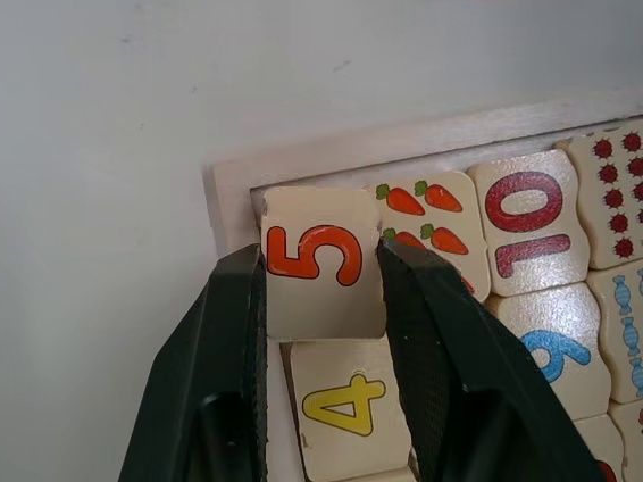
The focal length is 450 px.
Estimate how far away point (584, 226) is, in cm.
11.6
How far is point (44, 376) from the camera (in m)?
0.112
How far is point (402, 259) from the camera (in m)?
0.084
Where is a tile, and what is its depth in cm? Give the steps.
Location: (535, 237)
Edges: (519, 157), (545, 287)
Size in the image = √((545 - 519)² + (287 - 157)²) = 133 px
Actual size ≈ 3.5 cm
Distance from the camera = focal length × actual size / size in the image = 450 × 3.5 / 133 = 11.8 cm
